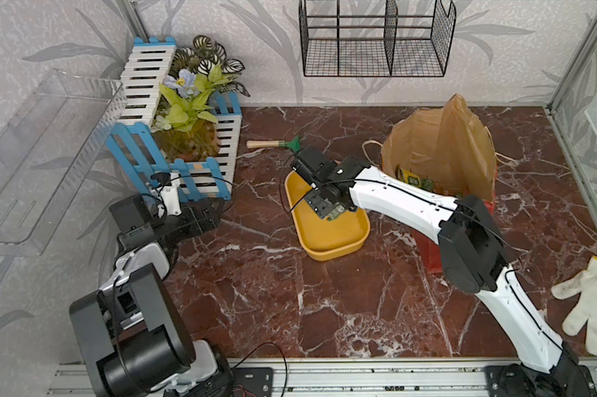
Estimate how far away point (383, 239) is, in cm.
95.6
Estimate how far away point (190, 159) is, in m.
1.059
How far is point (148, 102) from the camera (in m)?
0.863
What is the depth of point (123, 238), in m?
0.691
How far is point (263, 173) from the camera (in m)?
1.081
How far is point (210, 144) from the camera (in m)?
1.079
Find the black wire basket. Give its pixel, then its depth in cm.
(344, 29), 107.5 cm
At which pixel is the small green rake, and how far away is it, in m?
(295, 145), 1.161 m
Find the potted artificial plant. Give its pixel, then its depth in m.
(189, 128), 0.923 m
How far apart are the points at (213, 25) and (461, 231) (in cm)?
83.9
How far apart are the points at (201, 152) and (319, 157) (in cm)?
46.2
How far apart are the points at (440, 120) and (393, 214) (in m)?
0.346
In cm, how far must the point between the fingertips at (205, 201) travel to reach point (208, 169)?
7.5
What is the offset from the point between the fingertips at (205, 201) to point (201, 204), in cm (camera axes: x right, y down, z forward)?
2.3, -0.7, -9.0
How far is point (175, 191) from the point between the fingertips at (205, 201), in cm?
10.1
